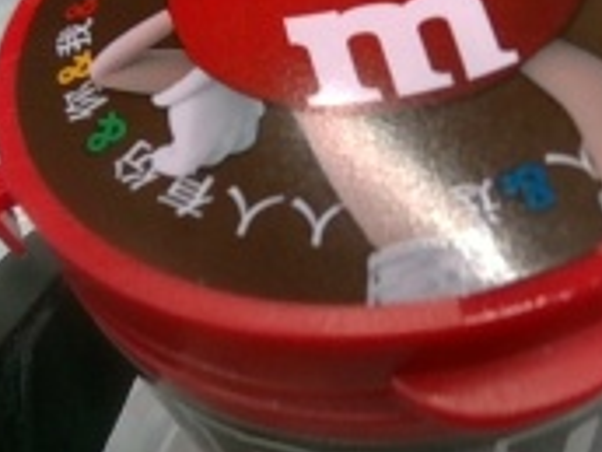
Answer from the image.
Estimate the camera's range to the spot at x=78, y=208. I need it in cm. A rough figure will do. 5
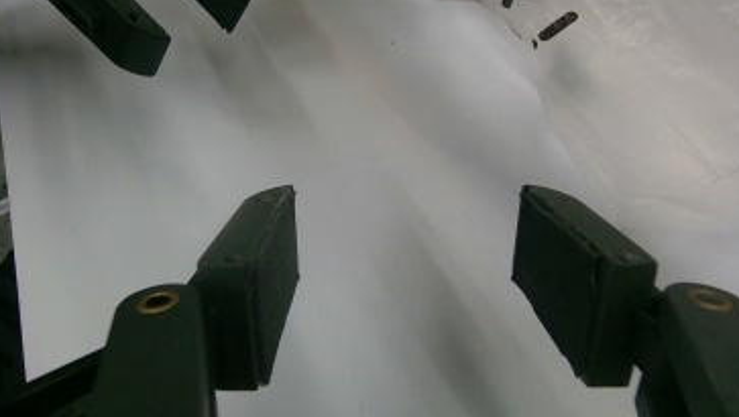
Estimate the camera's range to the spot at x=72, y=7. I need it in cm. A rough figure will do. 15
